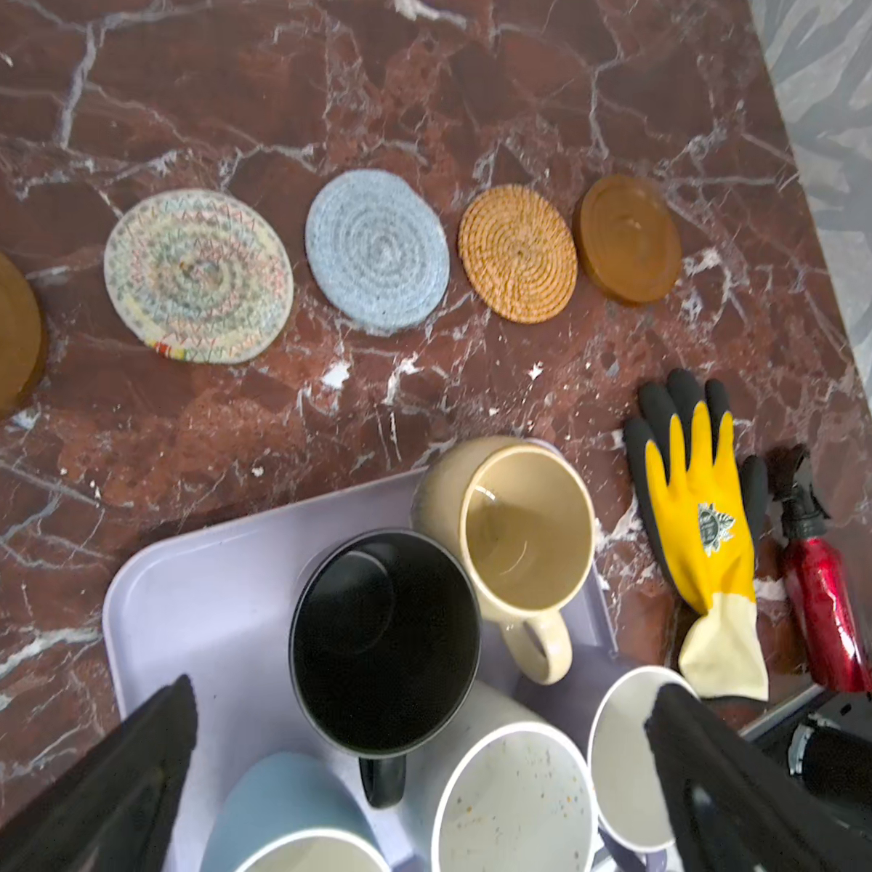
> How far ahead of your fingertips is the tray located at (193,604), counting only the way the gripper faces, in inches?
About 5.9 inches
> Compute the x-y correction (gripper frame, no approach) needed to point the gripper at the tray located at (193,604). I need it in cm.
Left 12.7 centimeters, then down 11.8 centimeters
